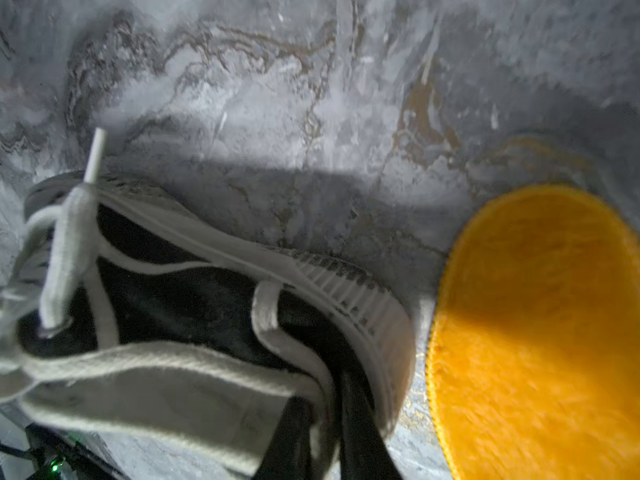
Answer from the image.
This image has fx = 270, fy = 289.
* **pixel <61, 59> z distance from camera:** 7 inches
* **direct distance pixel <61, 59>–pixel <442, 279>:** 11 inches
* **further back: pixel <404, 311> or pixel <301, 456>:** pixel <404, 311>
